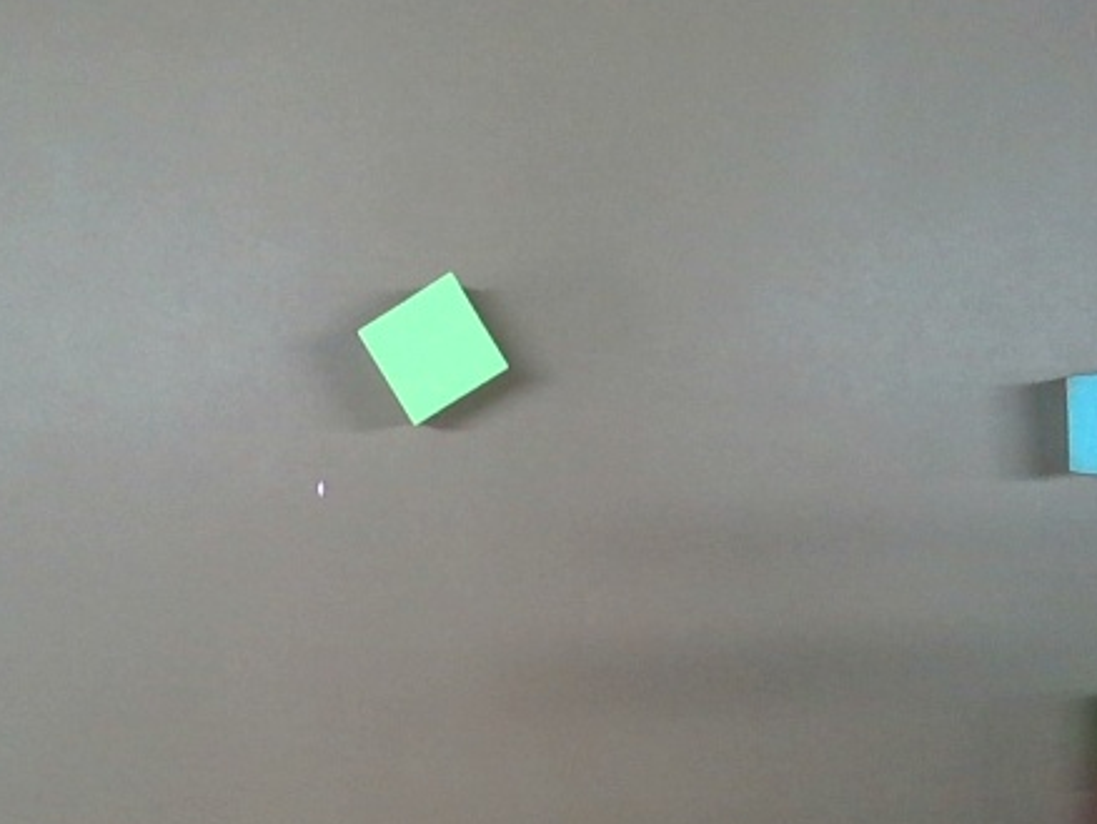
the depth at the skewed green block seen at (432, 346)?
0.53 metres.
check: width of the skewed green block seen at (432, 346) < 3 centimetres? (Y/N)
N.
